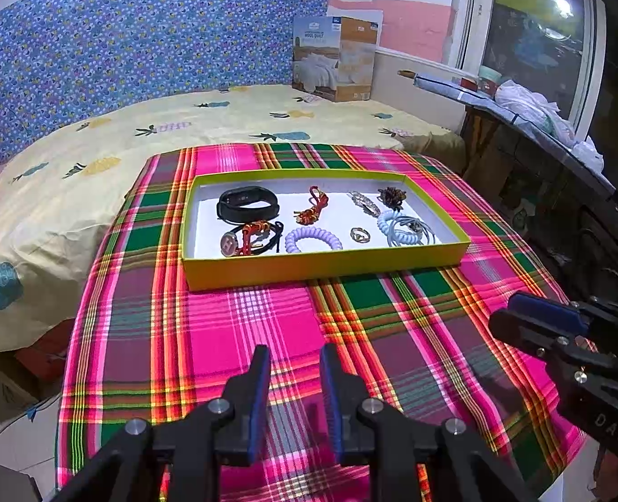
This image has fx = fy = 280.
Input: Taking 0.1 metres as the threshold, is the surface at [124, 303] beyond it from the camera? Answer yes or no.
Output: Yes
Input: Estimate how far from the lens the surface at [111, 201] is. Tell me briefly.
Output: 0.418 metres from the camera.
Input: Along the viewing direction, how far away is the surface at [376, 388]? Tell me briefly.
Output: It's about 0.165 metres away.
